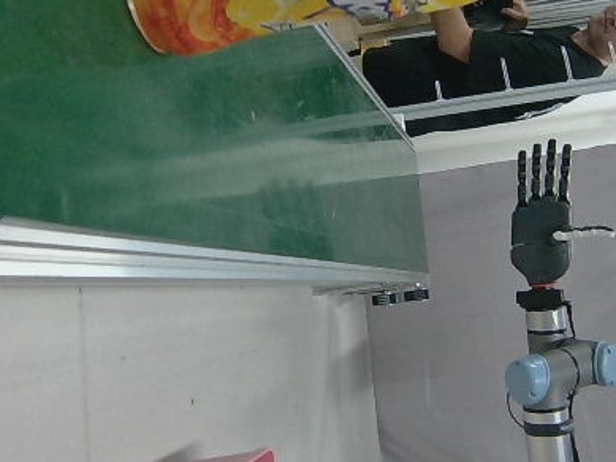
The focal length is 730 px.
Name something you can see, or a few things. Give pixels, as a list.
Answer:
- person (562, 48)

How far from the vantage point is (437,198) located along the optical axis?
1.778 metres

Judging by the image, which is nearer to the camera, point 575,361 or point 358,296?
point 575,361

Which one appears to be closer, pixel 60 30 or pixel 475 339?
pixel 60 30

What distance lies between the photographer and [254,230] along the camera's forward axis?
1.698 feet

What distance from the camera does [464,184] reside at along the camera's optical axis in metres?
1.761

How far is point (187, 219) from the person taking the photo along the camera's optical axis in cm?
41.4

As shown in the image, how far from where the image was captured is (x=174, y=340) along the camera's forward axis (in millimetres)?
838

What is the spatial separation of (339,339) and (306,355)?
25.4 centimetres

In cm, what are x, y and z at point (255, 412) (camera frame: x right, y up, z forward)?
(-7.1, -25.0, 104.6)

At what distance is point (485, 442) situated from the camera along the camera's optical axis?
170.9cm

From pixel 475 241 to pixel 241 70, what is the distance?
4.285 feet

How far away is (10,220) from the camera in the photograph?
10.60 inches

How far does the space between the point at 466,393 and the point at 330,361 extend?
461 millimetres

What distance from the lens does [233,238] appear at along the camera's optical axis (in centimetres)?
47.7

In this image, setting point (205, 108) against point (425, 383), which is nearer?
point (205, 108)

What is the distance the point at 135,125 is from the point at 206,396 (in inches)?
23.30

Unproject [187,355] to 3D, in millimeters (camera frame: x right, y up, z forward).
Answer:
(-135, -141, 864)
